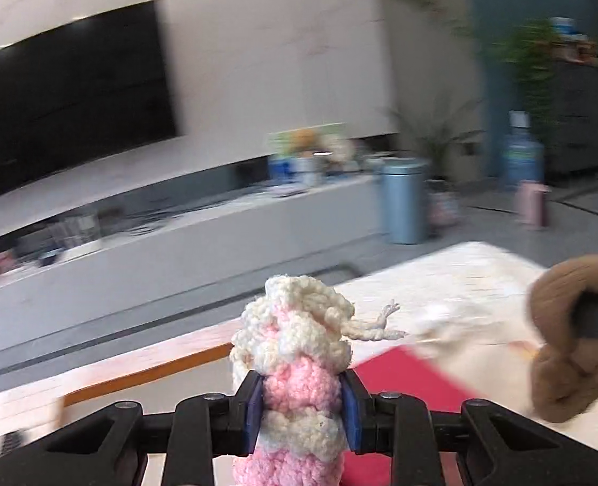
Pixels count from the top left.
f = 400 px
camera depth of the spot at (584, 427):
12.2 inches
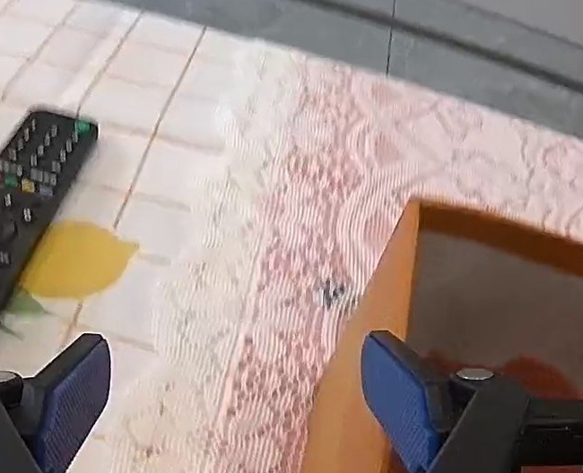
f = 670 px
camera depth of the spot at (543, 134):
17.6 inches
